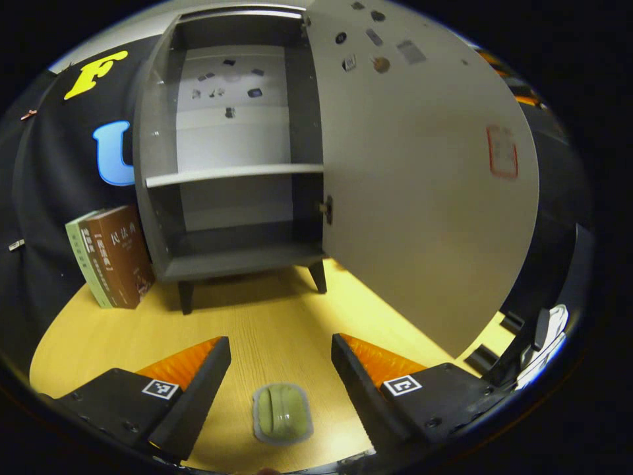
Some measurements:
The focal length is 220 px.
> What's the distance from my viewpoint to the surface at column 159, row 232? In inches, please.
Estimated at 13.1 in.
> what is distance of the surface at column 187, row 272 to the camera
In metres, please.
Close to 0.338 m.
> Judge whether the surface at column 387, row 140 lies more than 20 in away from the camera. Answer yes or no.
no
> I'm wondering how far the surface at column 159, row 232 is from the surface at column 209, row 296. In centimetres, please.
I get 22.8 cm.
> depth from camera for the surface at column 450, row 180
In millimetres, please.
About 175 mm from the camera.
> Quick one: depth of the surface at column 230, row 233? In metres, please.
I'd say 0.549 m.
